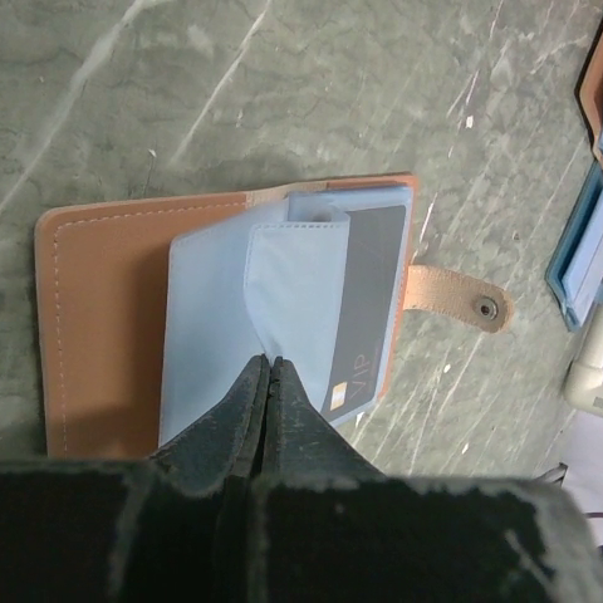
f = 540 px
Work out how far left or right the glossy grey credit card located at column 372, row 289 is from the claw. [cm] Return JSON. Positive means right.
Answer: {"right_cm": 3.5}
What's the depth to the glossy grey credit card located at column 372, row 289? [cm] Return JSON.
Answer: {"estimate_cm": 21.1}
